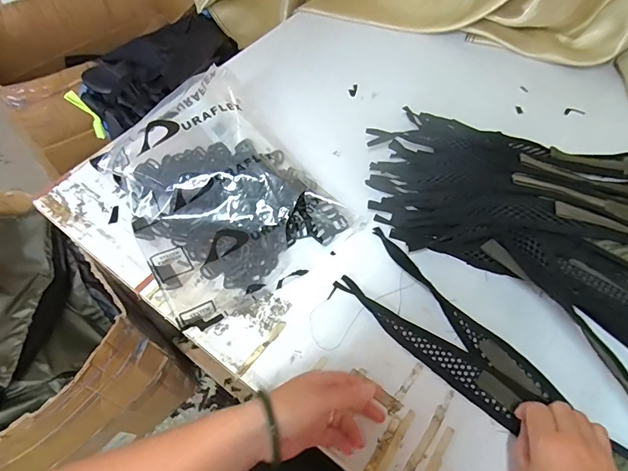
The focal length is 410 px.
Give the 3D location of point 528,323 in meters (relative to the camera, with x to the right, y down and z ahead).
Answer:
(0.269, 0.111, 0.517)

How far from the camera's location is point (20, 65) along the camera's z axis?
4.581ft

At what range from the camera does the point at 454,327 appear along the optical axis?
51.3cm

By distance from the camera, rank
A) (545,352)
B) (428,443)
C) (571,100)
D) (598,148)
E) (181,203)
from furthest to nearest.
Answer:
(571,100)
(598,148)
(181,203)
(545,352)
(428,443)

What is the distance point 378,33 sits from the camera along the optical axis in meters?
0.864

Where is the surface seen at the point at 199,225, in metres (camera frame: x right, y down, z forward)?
(-0.165, -0.014, 0.591)

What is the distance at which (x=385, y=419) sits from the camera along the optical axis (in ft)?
1.515

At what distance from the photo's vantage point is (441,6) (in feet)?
2.897

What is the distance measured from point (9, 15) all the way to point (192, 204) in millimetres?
1280

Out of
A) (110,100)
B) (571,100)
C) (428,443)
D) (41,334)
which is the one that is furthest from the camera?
(110,100)

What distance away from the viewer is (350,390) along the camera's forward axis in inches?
15.97

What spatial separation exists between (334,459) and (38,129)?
3.971 feet

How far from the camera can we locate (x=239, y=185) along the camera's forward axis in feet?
1.855

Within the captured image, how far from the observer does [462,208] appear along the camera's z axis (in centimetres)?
55.3

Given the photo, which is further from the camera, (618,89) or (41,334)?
(41,334)

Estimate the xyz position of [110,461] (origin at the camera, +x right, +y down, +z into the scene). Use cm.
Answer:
(-15.9, 17.7, 32.2)

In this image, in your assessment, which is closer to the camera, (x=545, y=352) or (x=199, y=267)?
(x=545, y=352)

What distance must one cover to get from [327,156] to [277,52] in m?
0.289

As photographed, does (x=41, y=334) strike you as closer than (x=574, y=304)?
No

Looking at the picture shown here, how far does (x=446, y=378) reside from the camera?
1.583 feet

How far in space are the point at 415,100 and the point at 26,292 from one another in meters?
0.865

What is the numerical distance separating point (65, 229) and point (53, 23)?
3.804ft

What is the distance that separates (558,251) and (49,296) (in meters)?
0.943
